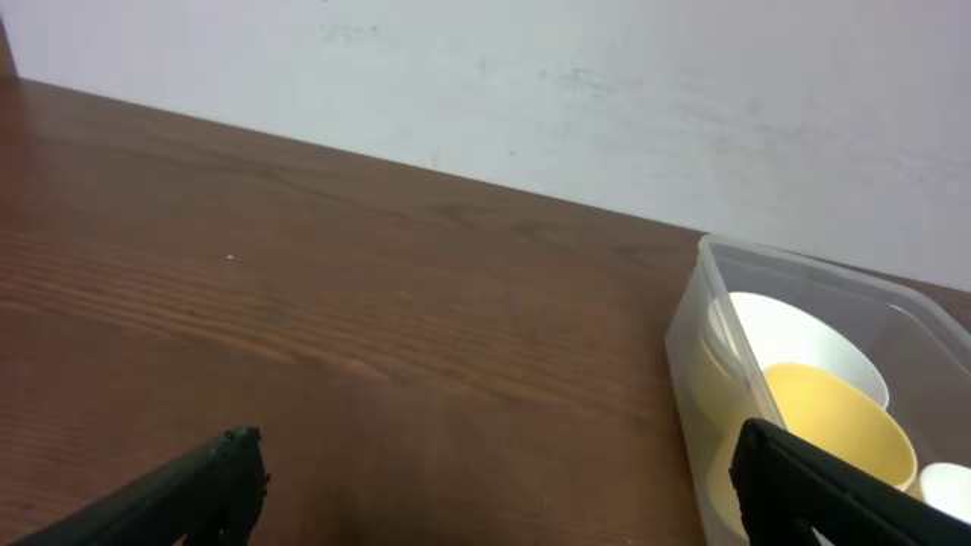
Query: How far are the fingers' ends from the yellow cup at <835, 417>?
Result: 26 cm.
